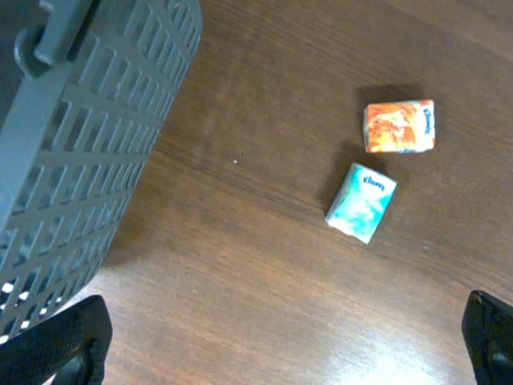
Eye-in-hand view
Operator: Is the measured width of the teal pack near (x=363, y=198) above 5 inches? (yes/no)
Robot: no
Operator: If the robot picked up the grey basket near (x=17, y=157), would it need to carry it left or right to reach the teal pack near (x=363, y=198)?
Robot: right
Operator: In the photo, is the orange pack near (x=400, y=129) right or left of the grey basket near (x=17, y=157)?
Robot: right
